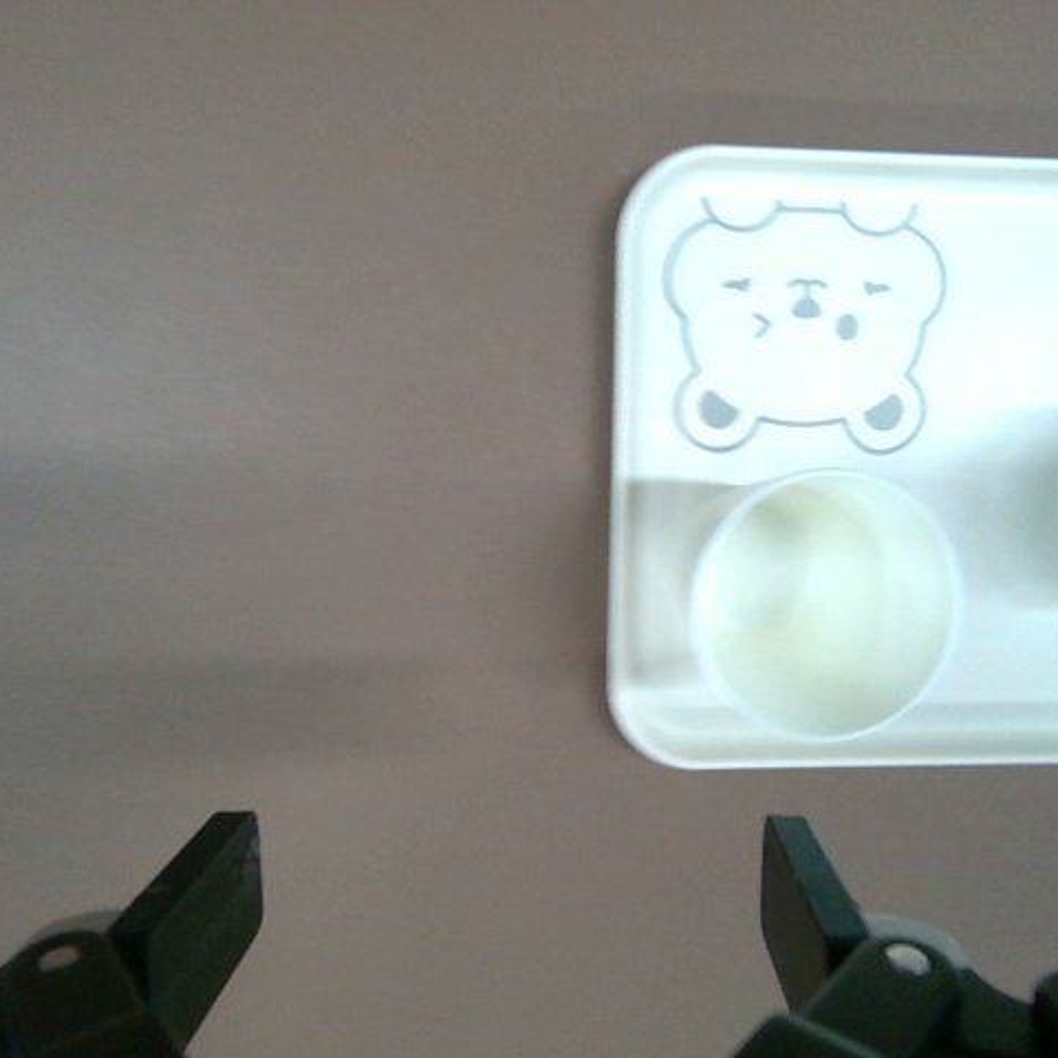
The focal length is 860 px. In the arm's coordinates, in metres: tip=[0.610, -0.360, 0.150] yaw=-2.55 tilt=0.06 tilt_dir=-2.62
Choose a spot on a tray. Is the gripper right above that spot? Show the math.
Tray: at (1043, 333)
Going straight down, the gripper lands at: (512, 668)
Offset right in the image ~ 0.196 m
Offset up in the image ~ 0.120 m
Image right, in the arm's axes = (cos(yaw), sin(yaw)) = (cos(-2.55), sin(-2.55)) = (-0.830, -0.558)
Image up, in the arm's axes = (-sin(yaw), cos(yaw)) = (0.558, -0.830)
Move = offset right * image right + offset up * image up = 0.196 * (-0.830, -0.558) + 0.120 * (0.558, -0.830) = (-0.096, -0.209) m
New position = tip + move = (0.610, -0.360) + (-0.096, -0.209) = (0.514, -0.569) m
Distance to move = sqrt((-0.096)**2 + (-0.209)**2) = 0.230 m
Lined up (within 0.02 m)? 0.230 >= 0.02, so no
